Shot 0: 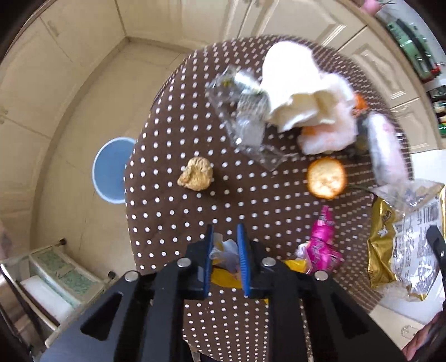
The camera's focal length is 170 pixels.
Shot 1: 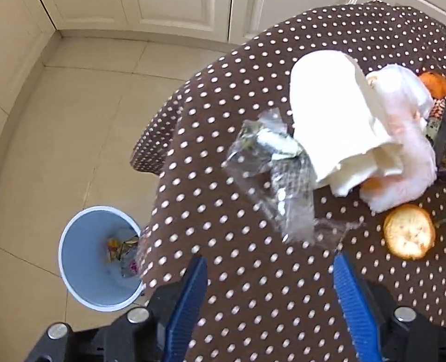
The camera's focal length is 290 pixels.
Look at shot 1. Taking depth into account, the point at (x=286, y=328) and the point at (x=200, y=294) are 0.10 meters apart.
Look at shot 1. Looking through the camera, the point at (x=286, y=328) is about 0.17 meters away.
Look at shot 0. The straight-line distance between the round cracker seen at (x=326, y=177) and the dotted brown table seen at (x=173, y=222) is 0.14 meters.
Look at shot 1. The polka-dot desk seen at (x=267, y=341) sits 0.17 meters from the camera.
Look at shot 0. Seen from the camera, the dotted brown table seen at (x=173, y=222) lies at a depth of 0.14 meters.
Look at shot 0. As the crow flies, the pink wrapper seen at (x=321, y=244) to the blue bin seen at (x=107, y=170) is 0.79 meters.
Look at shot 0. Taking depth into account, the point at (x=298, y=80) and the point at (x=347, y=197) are 0.15 meters apart.
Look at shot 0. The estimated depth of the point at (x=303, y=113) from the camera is 0.10 meters.
